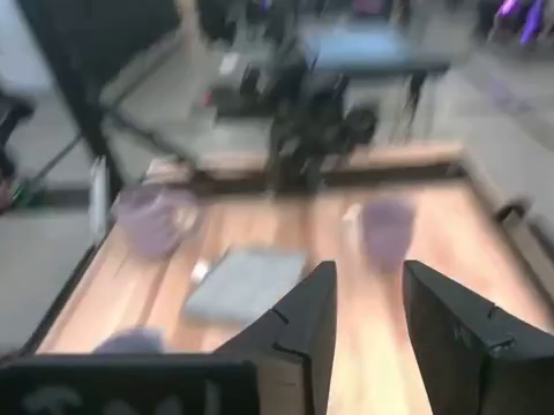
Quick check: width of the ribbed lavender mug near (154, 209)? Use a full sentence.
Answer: The ribbed lavender mug near (154, 209) is approximately 11.7 cm in width.
